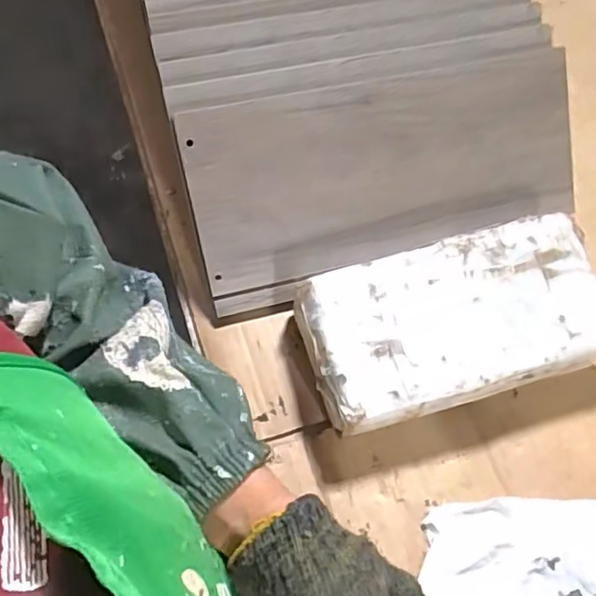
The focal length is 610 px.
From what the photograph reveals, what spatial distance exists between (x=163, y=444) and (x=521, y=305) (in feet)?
0.817

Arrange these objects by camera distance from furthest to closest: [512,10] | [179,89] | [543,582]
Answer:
[512,10] > [179,89] > [543,582]

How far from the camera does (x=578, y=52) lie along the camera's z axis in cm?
56.4

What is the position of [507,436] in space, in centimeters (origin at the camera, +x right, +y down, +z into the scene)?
(15.0, 9.9, 43.6)

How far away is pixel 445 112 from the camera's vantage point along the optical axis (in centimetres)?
44.7

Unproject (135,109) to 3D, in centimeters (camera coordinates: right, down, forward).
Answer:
(-14.3, -16.6, 53.7)

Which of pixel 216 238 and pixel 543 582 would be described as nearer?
pixel 543 582

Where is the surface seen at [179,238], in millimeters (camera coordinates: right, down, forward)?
(-93, -47, 479)

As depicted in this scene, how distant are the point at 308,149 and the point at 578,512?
0.993ft

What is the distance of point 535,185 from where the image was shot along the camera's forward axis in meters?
0.474

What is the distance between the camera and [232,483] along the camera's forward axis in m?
0.310

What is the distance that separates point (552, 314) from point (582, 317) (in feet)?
0.068

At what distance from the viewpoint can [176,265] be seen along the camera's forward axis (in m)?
0.478

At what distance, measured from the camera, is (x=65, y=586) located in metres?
0.188

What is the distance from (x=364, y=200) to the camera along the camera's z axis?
0.448m

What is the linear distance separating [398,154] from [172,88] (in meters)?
0.167

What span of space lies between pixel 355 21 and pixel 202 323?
0.817ft

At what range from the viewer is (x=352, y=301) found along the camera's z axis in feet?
1.330

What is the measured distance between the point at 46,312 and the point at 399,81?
0.945 ft

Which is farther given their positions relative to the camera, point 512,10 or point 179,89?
point 512,10

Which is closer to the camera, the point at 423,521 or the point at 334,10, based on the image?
the point at 423,521

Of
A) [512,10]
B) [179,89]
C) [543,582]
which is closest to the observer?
[543,582]

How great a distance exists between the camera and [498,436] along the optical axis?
1.428ft
